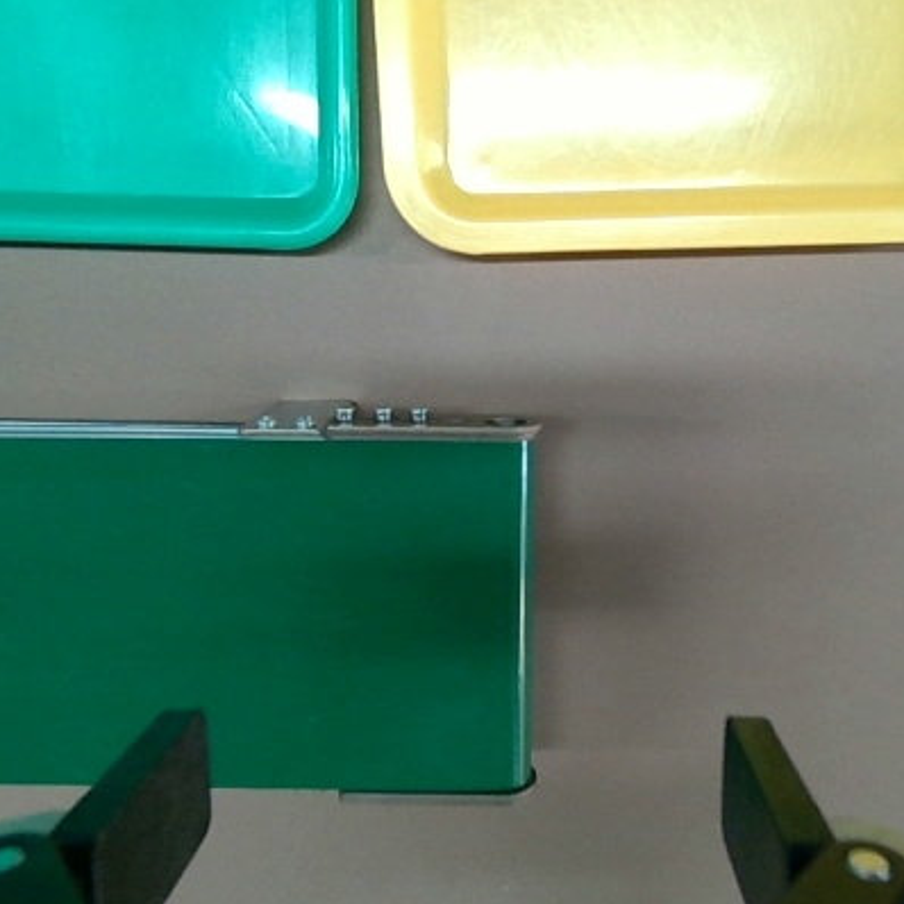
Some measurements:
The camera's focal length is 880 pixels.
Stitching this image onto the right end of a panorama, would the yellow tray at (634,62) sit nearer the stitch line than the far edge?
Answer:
no
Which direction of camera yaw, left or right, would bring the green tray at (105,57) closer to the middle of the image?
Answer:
left
